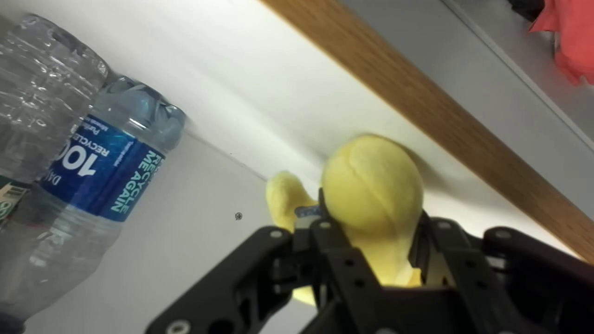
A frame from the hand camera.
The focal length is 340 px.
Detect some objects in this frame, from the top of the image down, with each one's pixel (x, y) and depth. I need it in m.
clear plastic bottle: [49, 79], 0.236 m
clear plastic bottle: [60, 232], 0.239 m

